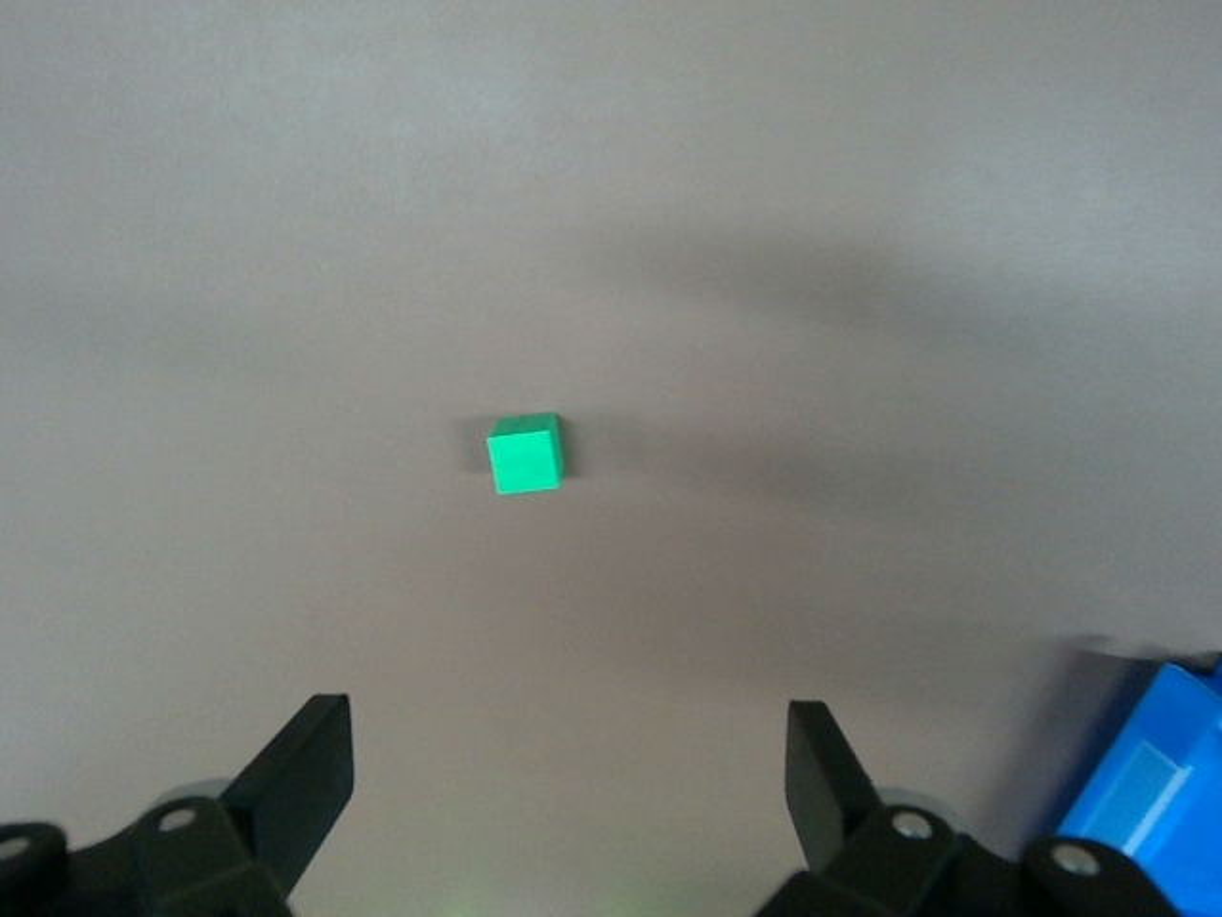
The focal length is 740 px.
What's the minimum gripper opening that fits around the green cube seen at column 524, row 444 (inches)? approx. 1.5 inches
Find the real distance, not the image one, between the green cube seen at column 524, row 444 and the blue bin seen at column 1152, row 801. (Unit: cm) approx. 43.6 centimeters
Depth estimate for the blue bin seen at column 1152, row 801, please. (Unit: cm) approx. 44.7 centimeters
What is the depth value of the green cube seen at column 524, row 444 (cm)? approx. 40.8 centimeters
